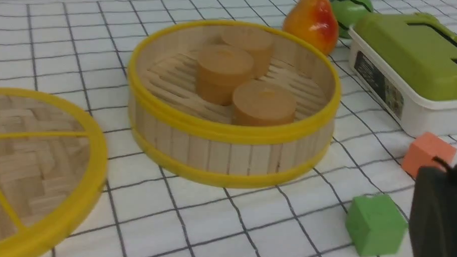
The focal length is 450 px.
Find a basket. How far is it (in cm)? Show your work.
Pixel: (225, 155)
Edge pixels: (130, 94), (334, 114)
Apparent span = √((334 - 130)² + (114 - 94)²) = 205 px
Actual span ≈ 19.3 cm
Distance = focal length · actual span / apparent span = 450 · 19.3 / 205 = 42.4 cm
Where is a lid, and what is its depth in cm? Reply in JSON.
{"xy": [439, 63], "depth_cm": 49.7}
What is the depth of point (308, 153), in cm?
43.3
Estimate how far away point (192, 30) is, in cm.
52.7
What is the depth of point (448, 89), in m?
0.480
